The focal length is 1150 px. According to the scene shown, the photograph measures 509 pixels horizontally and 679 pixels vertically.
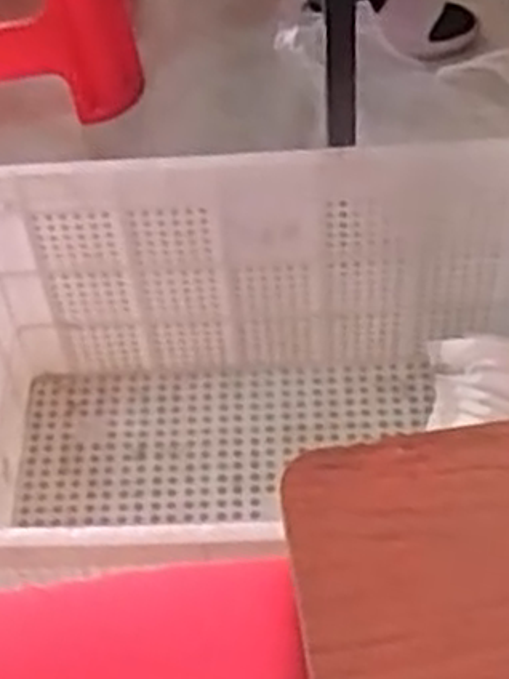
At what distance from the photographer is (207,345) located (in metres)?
1.264

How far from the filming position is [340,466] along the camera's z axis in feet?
1.878

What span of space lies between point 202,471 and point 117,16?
0.692 m

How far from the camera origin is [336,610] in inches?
20.65

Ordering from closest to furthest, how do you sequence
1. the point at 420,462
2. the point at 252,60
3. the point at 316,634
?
the point at 316,634
the point at 420,462
the point at 252,60

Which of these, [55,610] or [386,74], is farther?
[386,74]

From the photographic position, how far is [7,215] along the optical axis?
3.689 ft

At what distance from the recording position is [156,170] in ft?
3.585

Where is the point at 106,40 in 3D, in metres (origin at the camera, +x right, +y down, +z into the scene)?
(-0.199, -0.399, 1.581)

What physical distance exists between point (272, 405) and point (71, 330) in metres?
0.236

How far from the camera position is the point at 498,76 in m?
1.289

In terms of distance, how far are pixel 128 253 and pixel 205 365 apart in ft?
0.597

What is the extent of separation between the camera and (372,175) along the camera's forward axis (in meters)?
1.090

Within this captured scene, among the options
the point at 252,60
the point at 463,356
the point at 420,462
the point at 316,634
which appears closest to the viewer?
the point at 316,634

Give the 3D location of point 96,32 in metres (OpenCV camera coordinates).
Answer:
(-0.212, -0.409, 1.577)

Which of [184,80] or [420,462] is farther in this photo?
[184,80]

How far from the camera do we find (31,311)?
1.228 m

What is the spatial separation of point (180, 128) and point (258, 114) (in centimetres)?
12.3

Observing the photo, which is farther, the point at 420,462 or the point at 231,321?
the point at 231,321

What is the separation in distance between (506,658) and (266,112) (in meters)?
1.215

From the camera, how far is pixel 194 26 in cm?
173.1

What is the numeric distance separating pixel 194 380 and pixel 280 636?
2.440 feet

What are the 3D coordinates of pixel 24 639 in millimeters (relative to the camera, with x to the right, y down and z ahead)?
(-111, 145, 548)
